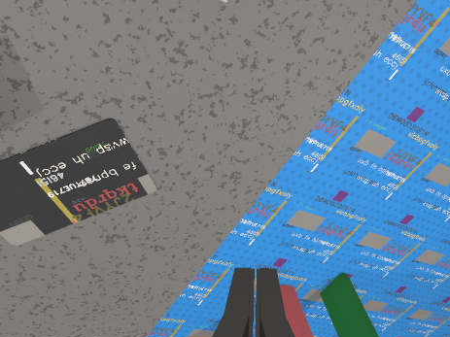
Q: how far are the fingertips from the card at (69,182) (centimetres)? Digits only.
14.2

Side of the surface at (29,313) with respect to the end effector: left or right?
left

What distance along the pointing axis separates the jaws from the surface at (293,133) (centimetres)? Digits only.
13.4

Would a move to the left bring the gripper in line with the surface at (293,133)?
No

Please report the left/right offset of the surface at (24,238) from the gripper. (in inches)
left: 5.0

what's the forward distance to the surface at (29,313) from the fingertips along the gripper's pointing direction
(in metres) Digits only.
0.108

